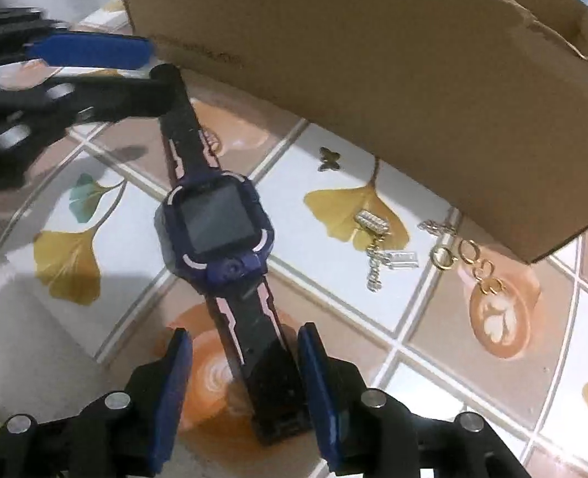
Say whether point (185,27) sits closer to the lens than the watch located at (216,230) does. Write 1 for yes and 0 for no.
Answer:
0
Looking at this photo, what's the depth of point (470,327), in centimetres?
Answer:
12.5 centimetres.
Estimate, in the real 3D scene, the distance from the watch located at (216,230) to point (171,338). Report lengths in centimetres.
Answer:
4.5 centimetres.
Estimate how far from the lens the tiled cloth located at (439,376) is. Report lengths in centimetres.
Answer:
11.6 centimetres.
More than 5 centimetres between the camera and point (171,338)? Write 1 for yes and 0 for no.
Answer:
1
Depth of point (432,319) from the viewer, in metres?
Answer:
0.125 metres.
